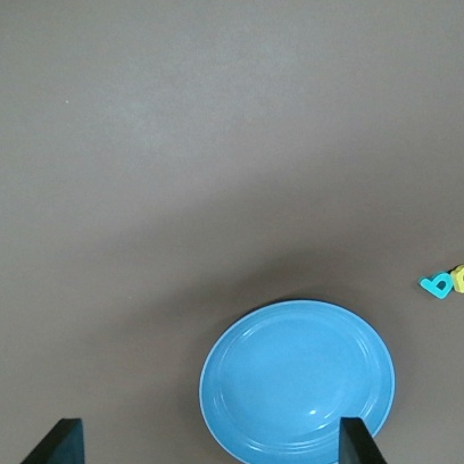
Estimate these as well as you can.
Horizontally, the blue plate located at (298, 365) is offset from the gripper to the right.
Seen from the camera, the blue plate lies at a depth of 45.7cm.
